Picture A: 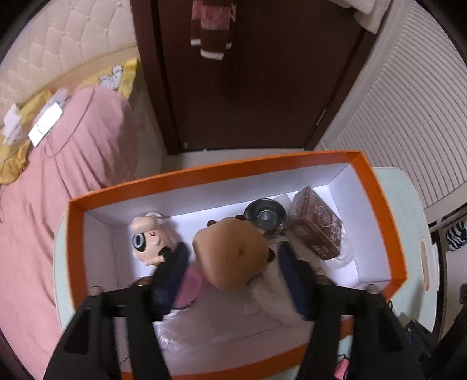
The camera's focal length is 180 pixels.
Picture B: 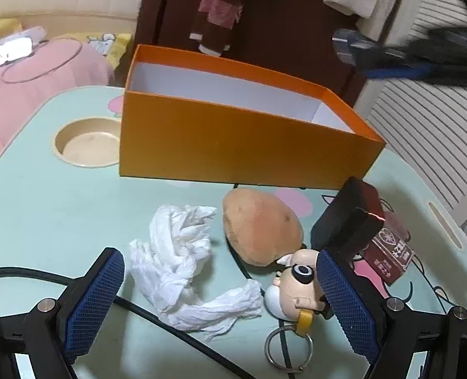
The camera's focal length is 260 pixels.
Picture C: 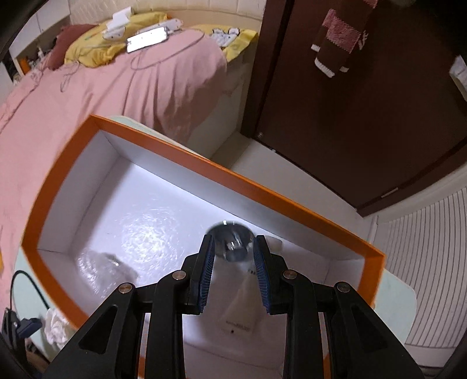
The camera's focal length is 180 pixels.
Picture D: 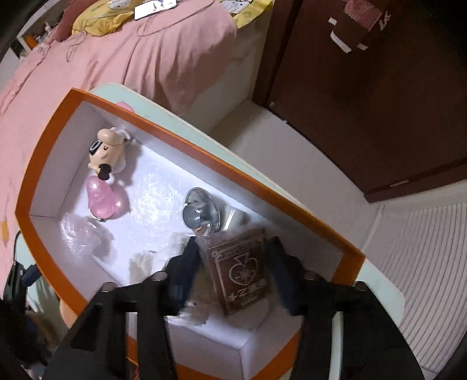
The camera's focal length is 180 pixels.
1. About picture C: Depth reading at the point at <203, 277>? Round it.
8 centimeters.
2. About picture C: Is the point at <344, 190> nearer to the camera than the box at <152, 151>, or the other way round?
The box at <152, 151>.
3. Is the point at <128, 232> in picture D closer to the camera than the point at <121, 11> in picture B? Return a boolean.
True
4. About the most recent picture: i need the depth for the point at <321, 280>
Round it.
7 centimeters.
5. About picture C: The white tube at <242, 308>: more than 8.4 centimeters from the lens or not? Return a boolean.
True
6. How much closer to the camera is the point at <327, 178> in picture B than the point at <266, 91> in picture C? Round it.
35 centimeters.
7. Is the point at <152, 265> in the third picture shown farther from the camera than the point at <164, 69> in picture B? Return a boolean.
False
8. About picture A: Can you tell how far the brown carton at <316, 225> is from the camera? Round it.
13 centimeters.
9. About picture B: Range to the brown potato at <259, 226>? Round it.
14 centimeters.
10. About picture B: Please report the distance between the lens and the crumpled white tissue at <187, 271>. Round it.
11 centimeters.
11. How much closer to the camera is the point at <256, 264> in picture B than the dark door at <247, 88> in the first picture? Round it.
42 centimeters.
